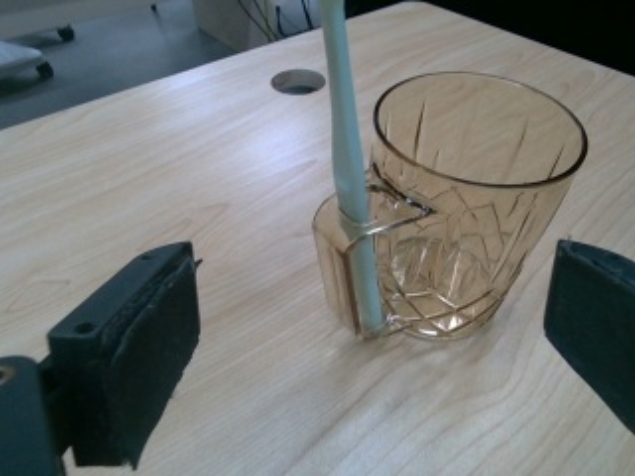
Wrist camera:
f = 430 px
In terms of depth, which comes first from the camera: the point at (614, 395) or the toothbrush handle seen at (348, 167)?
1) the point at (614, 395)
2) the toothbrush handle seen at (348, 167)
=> 1
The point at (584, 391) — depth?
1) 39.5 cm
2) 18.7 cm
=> 2
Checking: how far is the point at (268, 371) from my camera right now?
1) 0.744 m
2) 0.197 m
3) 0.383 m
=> 2
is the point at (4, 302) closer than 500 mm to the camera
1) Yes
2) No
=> 1
